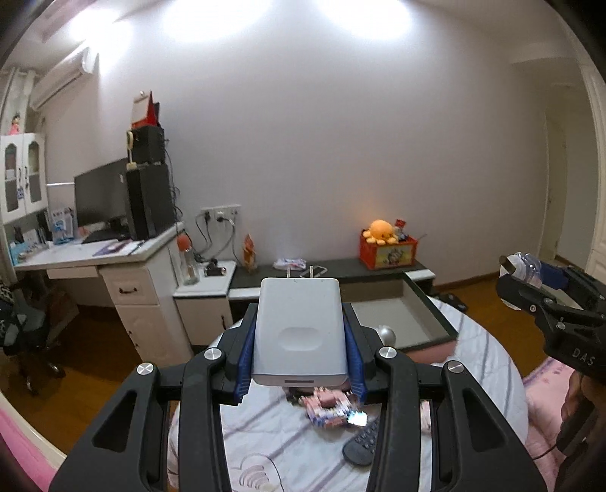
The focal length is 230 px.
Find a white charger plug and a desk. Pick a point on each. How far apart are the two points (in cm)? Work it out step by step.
White charger plug: at (299, 329), depth ≈ 9.4 cm
Desk: at (113, 265), depth ≈ 81.9 cm
Gap across the image ≈ 83.8 cm
Depth gap = 81.9 - 9.4 = 72.5 cm
Straight-line distance = √(gap across the image² + depth gap²) = √(83.8² + 72.5²) = 110.8 cm
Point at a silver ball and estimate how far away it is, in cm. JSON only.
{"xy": [386, 333], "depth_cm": 32.8}
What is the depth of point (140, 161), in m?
0.925
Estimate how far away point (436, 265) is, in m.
1.642
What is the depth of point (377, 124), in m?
1.251
